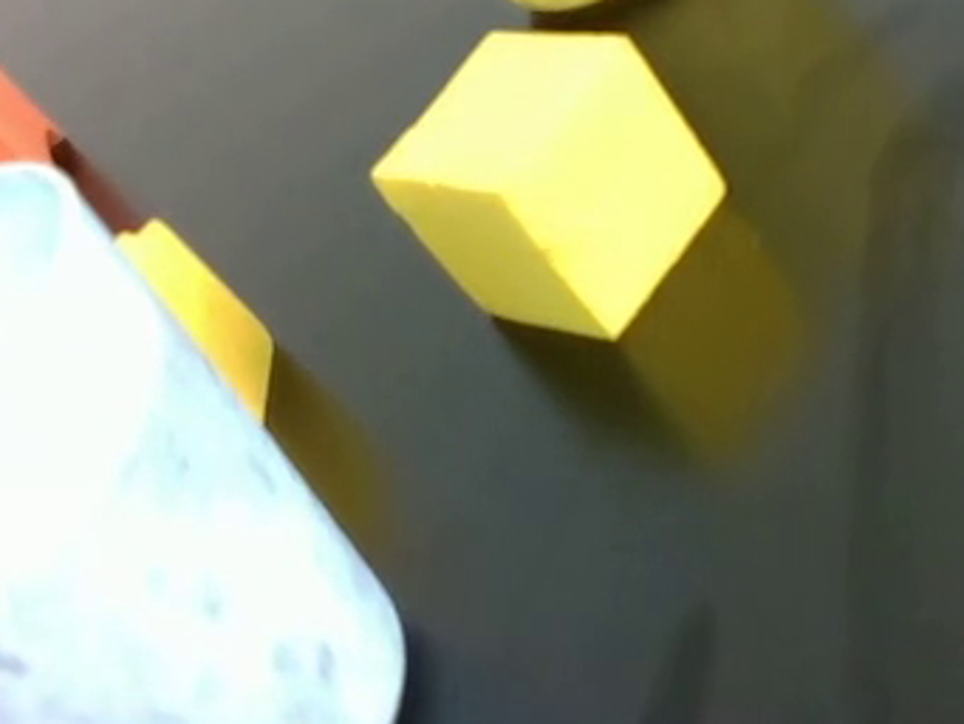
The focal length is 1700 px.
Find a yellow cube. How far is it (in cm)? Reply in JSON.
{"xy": [552, 176], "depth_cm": 22.8}
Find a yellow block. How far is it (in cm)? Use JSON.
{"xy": [238, 346], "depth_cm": 28.3}
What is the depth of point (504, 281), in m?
0.248
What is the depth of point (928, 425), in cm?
20.3
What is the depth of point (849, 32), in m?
0.264
